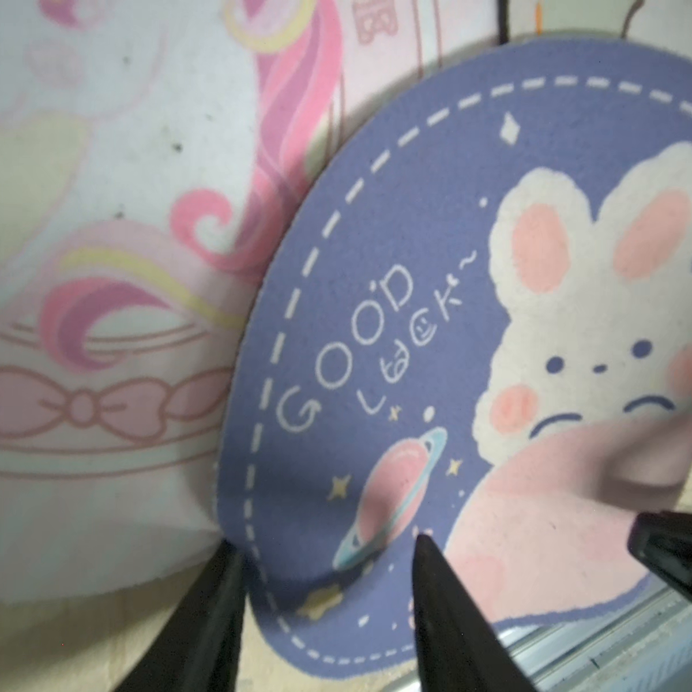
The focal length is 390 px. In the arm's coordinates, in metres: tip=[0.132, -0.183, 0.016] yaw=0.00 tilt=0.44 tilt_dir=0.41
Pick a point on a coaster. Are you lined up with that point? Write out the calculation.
Coaster: at (460, 300)
Going straight down, the gripper lands at: (340, 550)
Offset right in the image ≈ 0.029 m
Offset up in the image ≈ 0.058 m
Image right, in the arm's axes = (cos(yaw), sin(yaw)) = (cos(0.00), sin(0.00)) = (1.000, 0.000)
Image up, in the arm's axes = (-sin(yaw), cos(yaw)) = (0.000, 1.000)
Move = offset right · image right + offset up · image up = 0.029 · (1.000, 0.000) + 0.058 · (0.000, 1.000) = (0.029, 0.058) m
Goal = tip + move = (0.132, -0.183) + (0.029, 0.058) = (0.161, -0.125) m
Distance to move = √(0.029² + 0.058²) = 0.065 m
Lined up (within 0.02 m)? 0.065 ≥ 0.02, so no
